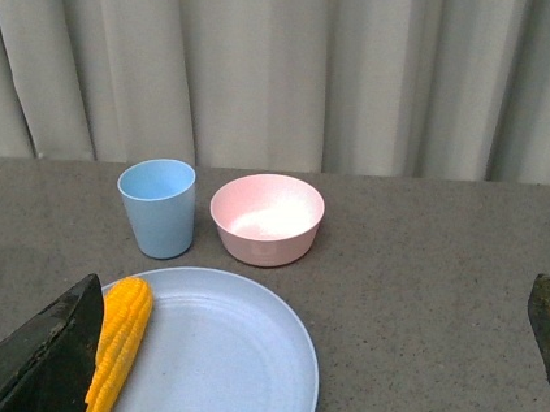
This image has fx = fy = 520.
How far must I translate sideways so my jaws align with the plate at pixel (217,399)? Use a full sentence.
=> Measured left/right from the fingertips, the plate at pixel (217,399) sits 0.043 m to the left.
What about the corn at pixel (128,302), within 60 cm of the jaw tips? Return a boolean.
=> True
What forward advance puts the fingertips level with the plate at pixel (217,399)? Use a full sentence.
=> The gripper's remaining advance to be level with the plate at pixel (217,399) is 0.177 m.
